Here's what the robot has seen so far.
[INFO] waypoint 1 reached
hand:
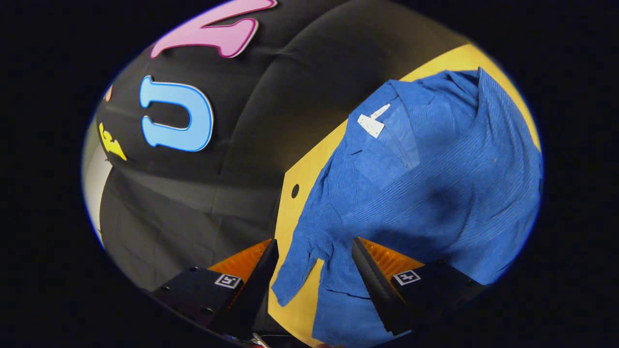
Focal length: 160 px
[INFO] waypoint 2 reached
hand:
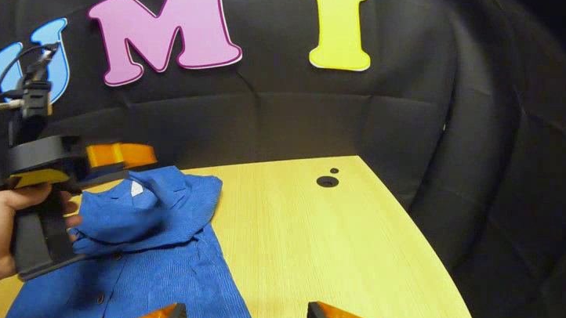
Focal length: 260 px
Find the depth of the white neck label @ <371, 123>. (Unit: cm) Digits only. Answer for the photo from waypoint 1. 27.8
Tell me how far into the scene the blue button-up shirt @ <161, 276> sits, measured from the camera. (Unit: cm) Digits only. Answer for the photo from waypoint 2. 32.1
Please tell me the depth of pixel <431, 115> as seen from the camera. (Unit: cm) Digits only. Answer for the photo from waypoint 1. 16.2
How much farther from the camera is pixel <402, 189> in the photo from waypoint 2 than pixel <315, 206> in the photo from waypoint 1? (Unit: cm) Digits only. 47.7
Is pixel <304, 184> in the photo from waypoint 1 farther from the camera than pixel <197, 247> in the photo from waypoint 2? yes
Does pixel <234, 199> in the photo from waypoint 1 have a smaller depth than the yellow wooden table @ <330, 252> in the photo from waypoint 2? no
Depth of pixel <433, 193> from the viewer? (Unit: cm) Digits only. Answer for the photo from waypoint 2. 78.1
